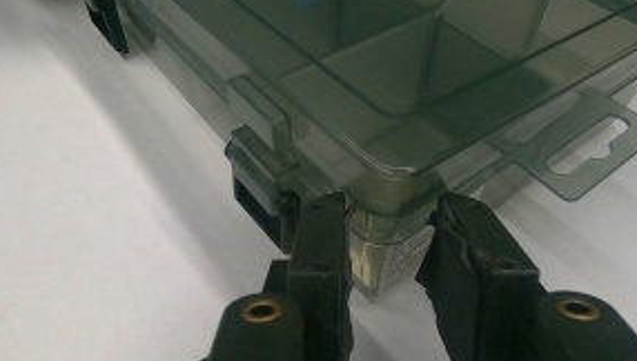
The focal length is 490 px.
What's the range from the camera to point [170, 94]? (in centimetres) 18.9 centimetres
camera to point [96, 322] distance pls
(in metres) 0.131 metres
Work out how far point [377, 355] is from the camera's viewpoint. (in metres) 0.124 metres
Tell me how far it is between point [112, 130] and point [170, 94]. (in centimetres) 2.5 centimetres
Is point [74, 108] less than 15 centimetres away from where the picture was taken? no
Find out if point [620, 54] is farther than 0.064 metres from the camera yes
